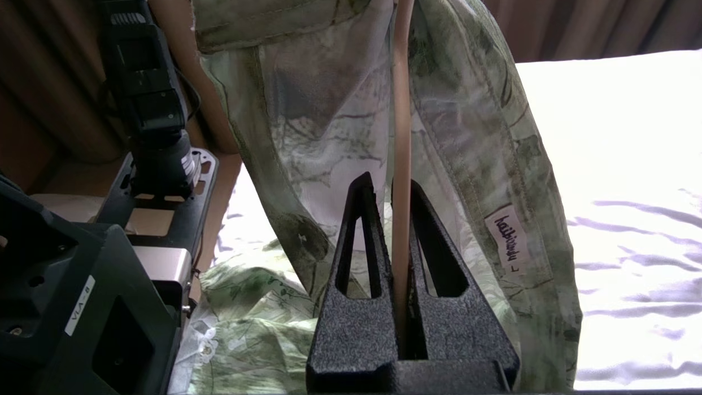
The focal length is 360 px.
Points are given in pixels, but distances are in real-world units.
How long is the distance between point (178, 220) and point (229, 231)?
0.086 metres

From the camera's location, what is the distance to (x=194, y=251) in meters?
0.549

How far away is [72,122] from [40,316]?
5.871 feet

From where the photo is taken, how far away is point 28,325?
8.70 inches

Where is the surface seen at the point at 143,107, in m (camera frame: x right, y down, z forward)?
(-0.281, -0.123, 0.497)

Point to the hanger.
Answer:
(402, 142)

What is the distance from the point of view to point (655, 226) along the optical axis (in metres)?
0.480

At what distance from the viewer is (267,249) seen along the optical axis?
521mm

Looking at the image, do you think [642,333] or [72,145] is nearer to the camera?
[642,333]

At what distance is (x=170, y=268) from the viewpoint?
51.3 cm

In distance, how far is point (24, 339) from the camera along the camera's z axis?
215mm

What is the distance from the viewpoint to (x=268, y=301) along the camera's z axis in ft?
1.468

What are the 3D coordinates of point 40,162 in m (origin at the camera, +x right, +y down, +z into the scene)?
(-1.427, -0.161, 1.685)

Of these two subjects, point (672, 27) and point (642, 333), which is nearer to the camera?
point (642, 333)

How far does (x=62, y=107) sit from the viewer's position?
1.560 m

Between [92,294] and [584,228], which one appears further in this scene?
[584,228]

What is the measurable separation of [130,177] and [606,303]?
28.17 inches

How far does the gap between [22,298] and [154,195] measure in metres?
0.408
